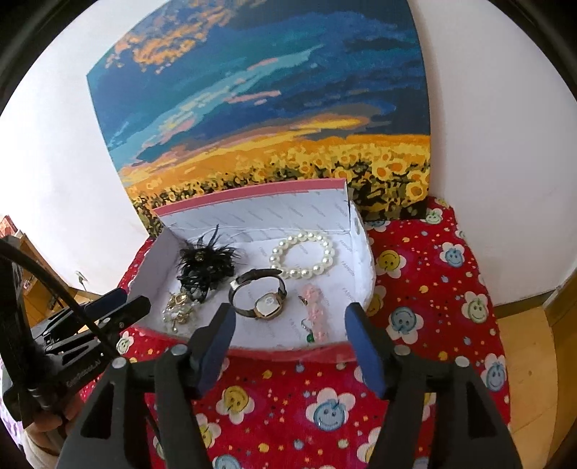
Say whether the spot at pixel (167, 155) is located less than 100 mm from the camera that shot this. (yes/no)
No

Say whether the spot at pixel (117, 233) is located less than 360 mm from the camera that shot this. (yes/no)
No

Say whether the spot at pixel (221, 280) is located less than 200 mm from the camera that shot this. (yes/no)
No

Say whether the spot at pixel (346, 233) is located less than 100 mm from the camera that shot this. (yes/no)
No

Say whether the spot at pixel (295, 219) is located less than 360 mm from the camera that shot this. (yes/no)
Yes

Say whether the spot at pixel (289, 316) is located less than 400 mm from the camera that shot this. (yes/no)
Yes

